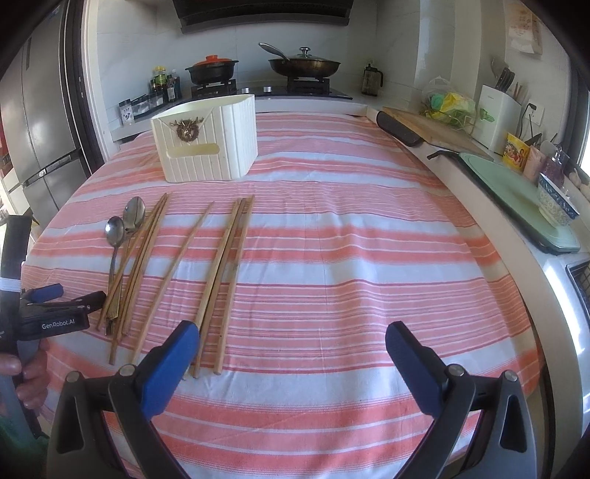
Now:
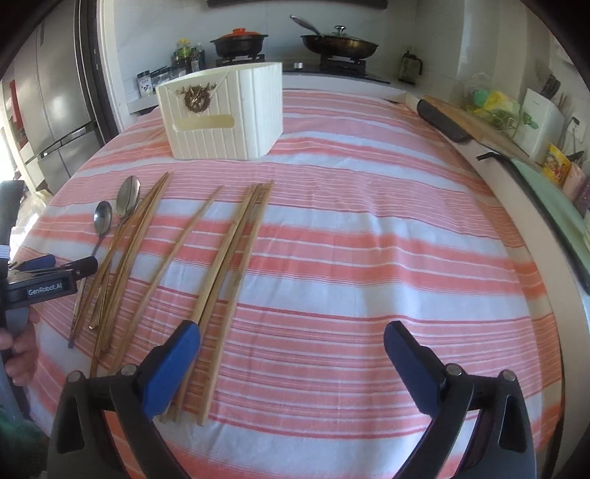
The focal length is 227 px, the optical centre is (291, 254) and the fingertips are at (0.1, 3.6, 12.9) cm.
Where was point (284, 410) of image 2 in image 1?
[280, 354]
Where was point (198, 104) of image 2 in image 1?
[189, 135]
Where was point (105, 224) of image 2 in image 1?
[119, 234]
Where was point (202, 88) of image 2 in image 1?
[192, 122]
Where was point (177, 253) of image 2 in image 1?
[184, 254]
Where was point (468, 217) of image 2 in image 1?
[419, 207]
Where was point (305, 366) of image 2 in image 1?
[292, 321]
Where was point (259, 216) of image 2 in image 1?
[246, 222]
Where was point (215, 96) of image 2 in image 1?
[202, 128]
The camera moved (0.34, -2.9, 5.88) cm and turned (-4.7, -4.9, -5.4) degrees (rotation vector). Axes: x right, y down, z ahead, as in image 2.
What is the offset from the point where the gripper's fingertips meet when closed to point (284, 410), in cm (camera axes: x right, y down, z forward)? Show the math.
Same point in image 1: (280, 354)
Lens distortion: too large to triangulate
Estimated depth: about 11.1 cm
Right of the camera: about -0.4 cm
Down from the camera: about 9.2 cm
From the fingertips = (right, down, depth) - fingertips = (-0.4, 9.2, 11.1) - (0.1, 3.6, 12.9) = (-0.5, 5.6, -1.8) cm
Is that point where the fingertips would close? no
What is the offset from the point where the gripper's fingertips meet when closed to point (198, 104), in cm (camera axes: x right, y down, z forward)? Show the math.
Same point in image 1: (189, 135)
Lens distortion: noticeable, but triangulation still works here
Corrected for the turn = (189, 135) rotated by (4.7, 4.9, 5.4) degrees = (220, 106)
Shift in x = 220 - 198 = 22 px
Pixels from centre = 220 - 291 = -71 px
Depth = (focal length * move right - pixels from centre * move ahead) / shift = (227 * 0.34 - (-71) * 5.88) / 22 = (77.18 - (-417.48)) / 22 = 494.66 / 22 = 22.5 cm
Right of the camera: about -11.8 cm
Down from the camera: about -19.2 cm
From the fingertips = (right, down, depth) - fingertips = (-11.8, -19.2, 22.5) - (0.1, 3.6, 12.9) = (-11.9, -22.8, 9.6) cm
Is that point where the fingertips would close? no
